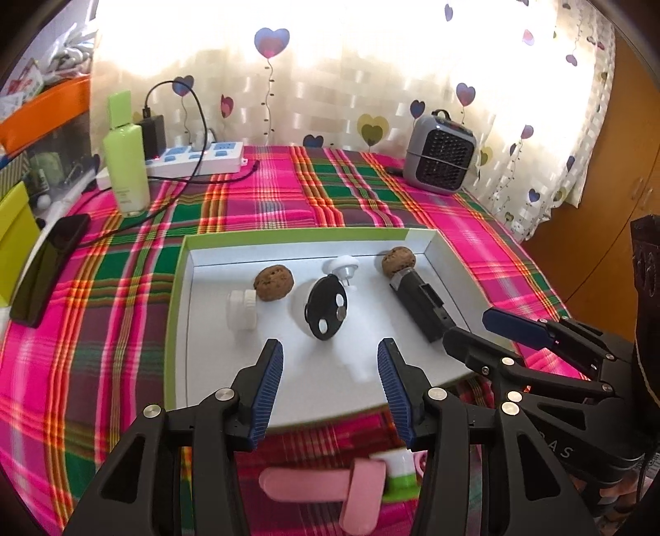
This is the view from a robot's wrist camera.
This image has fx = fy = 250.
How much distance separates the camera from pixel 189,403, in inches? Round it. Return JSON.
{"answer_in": 5}
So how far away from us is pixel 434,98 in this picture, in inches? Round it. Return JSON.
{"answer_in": 17}
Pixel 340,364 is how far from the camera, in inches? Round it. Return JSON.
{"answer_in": 7}
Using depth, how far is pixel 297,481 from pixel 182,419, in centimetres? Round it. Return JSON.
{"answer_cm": 7}
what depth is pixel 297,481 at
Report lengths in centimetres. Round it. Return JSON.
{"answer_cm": 10}
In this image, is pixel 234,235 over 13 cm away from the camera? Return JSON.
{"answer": true}
